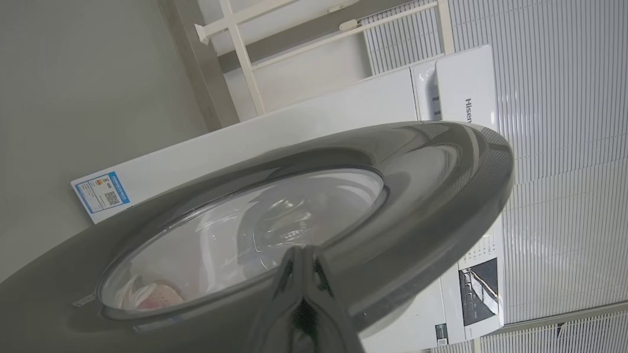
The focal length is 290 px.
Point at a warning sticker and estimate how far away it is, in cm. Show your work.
Pixel: (101, 190)
Endpoints: (96, 177), (107, 208)
Apparent span = sqrt((107 - 96)^2 + (208 - 177)^2) = 33 px
True span ≈ 6.5 cm
Distance from the camera = focal length * true span / apparent span = 290 * 6.5 / 33 = 57.1 cm
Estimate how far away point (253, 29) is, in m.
1.057
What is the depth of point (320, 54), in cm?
106.5
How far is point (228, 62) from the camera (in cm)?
114.3
